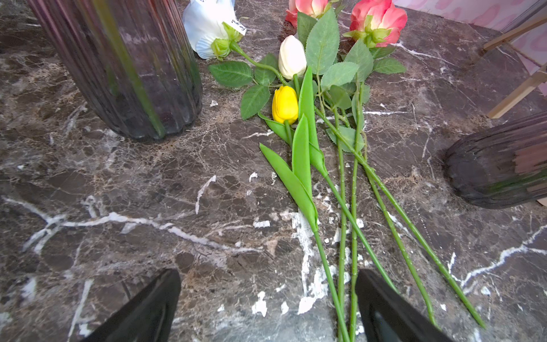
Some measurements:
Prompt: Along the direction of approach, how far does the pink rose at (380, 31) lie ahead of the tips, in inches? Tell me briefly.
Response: 11.4 inches ahead.

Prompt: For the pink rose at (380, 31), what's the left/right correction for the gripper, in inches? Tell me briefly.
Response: About 6.9 inches to the right.

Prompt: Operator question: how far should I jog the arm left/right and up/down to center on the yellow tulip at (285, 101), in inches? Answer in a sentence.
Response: Move 0.9 inches to the right and 2.1 inches up to align with the yellow tulip at (285, 101).

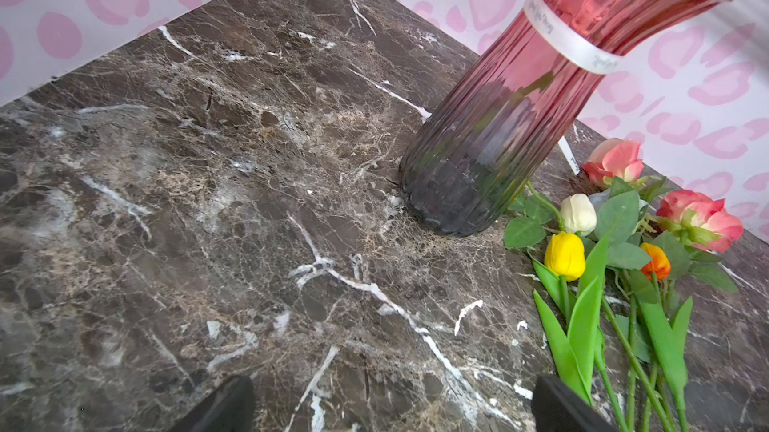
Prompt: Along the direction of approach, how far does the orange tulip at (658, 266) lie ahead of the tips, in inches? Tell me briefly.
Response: 8.1 inches ahead.

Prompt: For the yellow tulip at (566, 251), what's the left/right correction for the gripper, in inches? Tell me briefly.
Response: About 6.6 inches to the right.

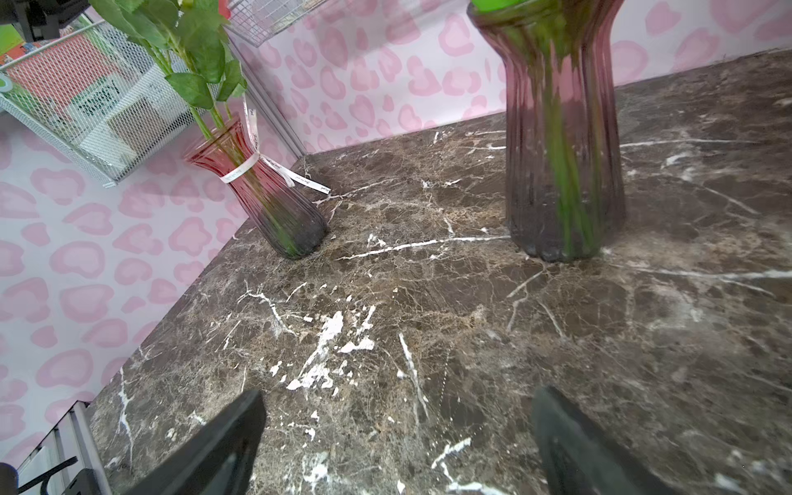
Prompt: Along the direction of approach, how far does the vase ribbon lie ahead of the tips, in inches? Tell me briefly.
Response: 15.3 inches ahead.

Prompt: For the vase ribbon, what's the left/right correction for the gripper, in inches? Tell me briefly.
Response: About 6.6 inches to the left.

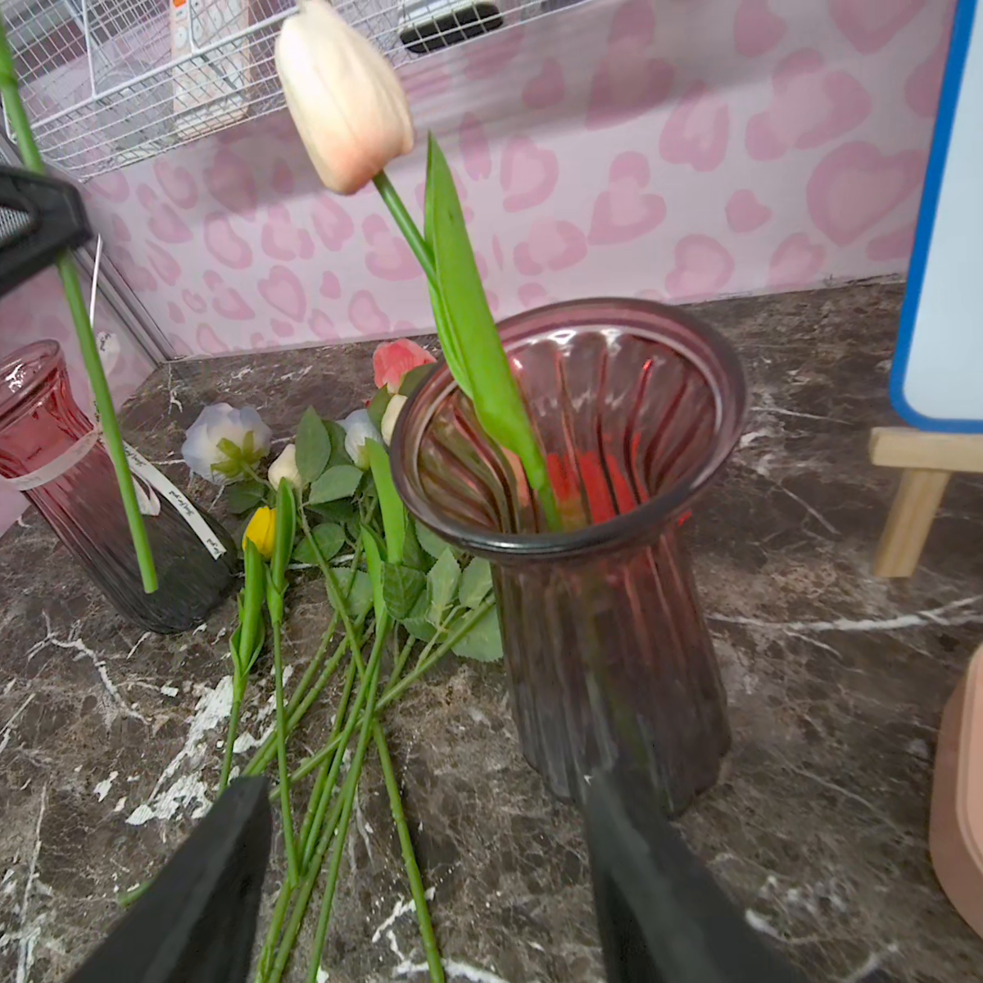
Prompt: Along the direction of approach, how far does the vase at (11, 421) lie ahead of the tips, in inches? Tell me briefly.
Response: 10.0 inches ahead.

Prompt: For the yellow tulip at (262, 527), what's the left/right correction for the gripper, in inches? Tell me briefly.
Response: About 5.5 inches to the left.

